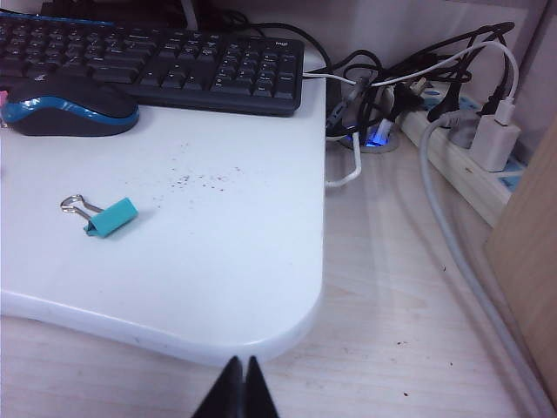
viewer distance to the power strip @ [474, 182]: 35.8 cm
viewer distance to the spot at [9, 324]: 23.8 cm
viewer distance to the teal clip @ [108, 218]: 22.1 cm
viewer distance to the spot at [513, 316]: 26.8 cm
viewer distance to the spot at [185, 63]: 38.5 cm
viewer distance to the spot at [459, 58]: 49.4 cm
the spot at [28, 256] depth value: 21.0 cm
